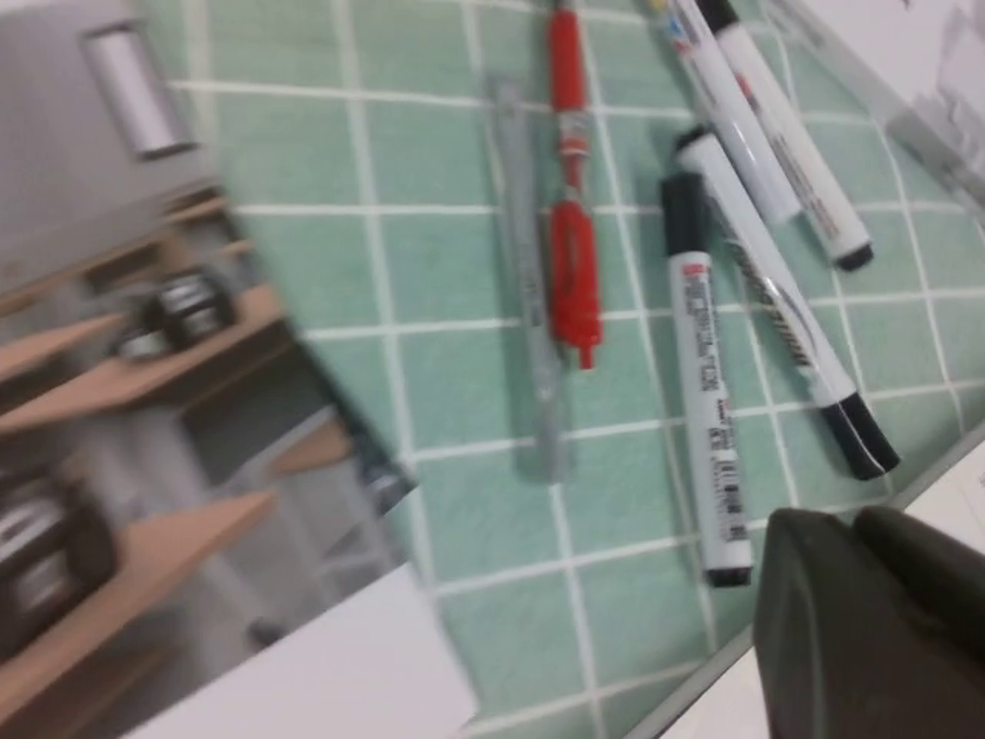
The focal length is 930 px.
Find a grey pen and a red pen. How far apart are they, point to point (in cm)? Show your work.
Grey pen: at (520, 224), depth ≈ 31.6 cm
Red pen: at (576, 319), depth ≈ 30.7 cm
Gap across the image ≈ 3.8 cm
Depth gap = 31.6 - 30.7 = 0.9 cm
Straight-line distance = √(gap across the image² + depth gap²) = √(3.8² + 0.9²) = 3.9 cm
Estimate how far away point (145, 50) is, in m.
0.28
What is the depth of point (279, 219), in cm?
28.2
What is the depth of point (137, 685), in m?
0.23
